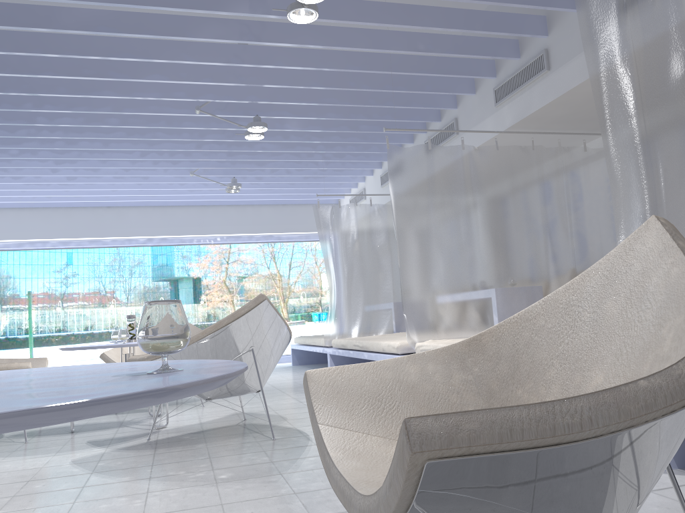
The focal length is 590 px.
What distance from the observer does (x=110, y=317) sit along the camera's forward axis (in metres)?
10.1

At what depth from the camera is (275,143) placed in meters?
6.42

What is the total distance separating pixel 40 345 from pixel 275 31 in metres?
7.88

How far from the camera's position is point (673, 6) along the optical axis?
2.33 metres

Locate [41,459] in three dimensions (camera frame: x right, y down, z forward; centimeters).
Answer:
(-150, 101, 296)

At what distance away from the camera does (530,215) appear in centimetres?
462

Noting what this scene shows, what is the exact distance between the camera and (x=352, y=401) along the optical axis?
1.39 m

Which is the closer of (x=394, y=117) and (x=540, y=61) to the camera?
(x=540, y=61)

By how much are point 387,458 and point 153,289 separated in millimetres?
9695

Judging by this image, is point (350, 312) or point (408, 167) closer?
point (408, 167)

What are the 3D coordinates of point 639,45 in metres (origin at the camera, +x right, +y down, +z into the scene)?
(1.16, -0.82, 2.31)

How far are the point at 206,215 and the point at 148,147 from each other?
2917mm

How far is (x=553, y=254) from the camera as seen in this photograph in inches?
182

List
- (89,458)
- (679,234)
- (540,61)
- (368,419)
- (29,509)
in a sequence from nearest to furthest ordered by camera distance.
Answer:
(679,234) < (368,419) < (29,509) < (89,458) < (540,61)

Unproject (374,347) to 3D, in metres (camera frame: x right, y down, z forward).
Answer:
(0.26, 0.74, 4.83)

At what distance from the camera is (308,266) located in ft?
36.4

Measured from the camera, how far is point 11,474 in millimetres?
2662

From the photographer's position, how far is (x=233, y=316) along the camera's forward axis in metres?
3.07

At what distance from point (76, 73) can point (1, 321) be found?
687 centimetres

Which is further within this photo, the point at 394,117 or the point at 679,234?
the point at 394,117

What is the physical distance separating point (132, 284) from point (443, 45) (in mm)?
7609

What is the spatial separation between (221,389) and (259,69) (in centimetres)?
262

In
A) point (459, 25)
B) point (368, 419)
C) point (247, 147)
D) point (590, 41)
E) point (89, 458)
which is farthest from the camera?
point (247, 147)
